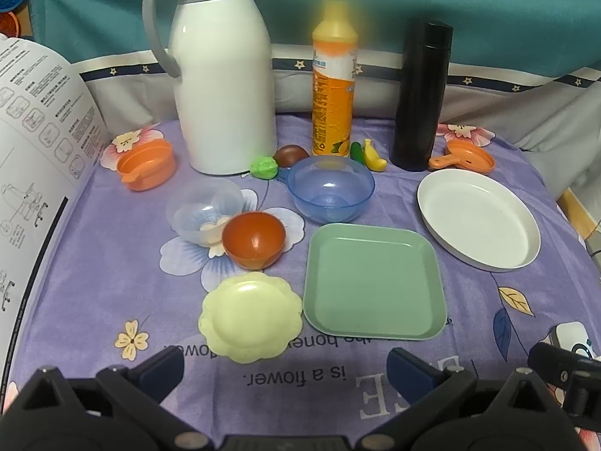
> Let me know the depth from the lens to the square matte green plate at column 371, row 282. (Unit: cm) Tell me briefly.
It's 31.6 cm away.
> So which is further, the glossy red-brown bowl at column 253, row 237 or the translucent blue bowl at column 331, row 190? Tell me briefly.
My answer is the translucent blue bowl.
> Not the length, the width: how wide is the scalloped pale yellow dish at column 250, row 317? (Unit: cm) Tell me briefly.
9.8 cm
